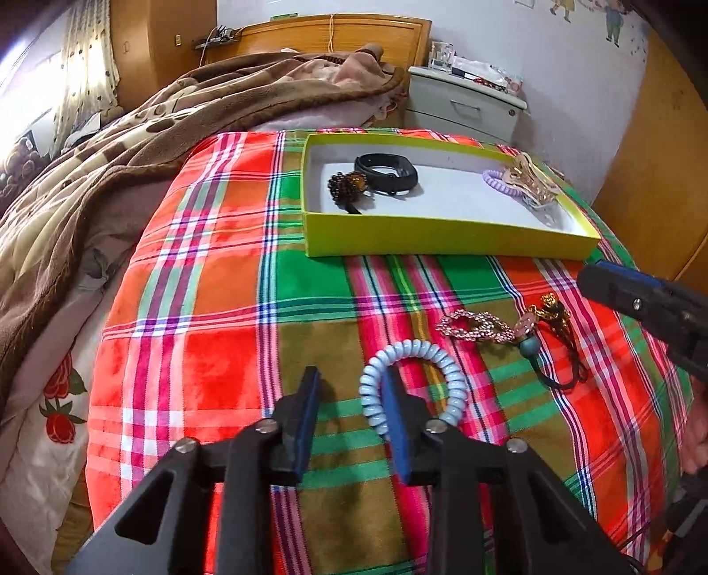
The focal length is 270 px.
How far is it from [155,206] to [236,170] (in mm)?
195

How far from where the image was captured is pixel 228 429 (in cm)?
10.6

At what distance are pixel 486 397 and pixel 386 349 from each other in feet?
0.199

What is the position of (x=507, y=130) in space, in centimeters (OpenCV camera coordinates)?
(51.7, -57.0, 64.7)

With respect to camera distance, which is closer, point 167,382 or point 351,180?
point 167,382

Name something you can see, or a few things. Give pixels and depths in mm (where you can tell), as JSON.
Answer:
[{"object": "wooden cabinet", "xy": [655, 177]}, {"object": "purple coil tie", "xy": [498, 179]}, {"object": "brown blanket", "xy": [132, 146]}, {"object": "black band", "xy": [387, 170]}, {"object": "black cord", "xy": [551, 312]}, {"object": "yellow-green box", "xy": [443, 241], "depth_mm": 169}]

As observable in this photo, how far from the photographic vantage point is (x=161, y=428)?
0.328 feet

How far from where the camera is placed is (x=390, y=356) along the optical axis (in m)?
0.132

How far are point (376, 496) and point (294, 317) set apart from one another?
98 mm

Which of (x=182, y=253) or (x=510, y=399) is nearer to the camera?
(x=510, y=399)

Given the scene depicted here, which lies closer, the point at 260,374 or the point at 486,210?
the point at 260,374

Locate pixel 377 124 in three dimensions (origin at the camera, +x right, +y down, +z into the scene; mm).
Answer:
(86, -562, 713)

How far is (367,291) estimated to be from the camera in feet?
0.517

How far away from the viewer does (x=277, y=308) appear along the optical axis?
0.146 meters

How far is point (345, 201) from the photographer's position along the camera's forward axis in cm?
19.6

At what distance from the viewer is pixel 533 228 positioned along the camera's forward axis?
0.530 feet

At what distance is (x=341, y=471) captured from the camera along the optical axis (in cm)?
10.2

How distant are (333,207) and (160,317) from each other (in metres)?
0.148
